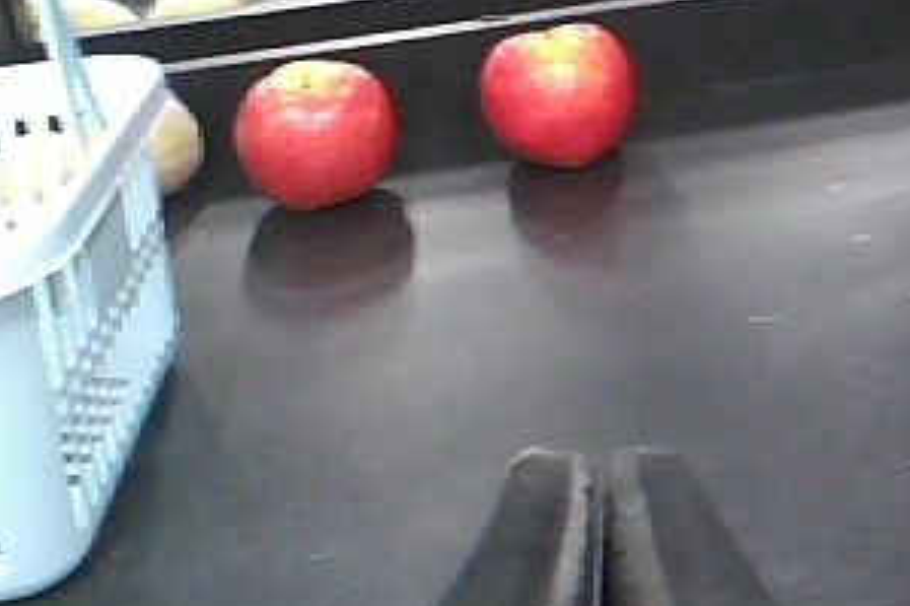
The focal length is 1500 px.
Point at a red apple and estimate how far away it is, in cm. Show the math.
Pixel: (315, 126)
Edge pixels: (232, 133), (394, 133)
Size in the image = 394 - 232 = 162 px
Real size ≈ 9.9 cm
Distance = focal length × real size / size in the image = 1500 × 9.9 / 162 = 91.7 cm
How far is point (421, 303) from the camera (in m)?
0.815
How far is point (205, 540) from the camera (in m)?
0.623
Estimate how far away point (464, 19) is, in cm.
116.5
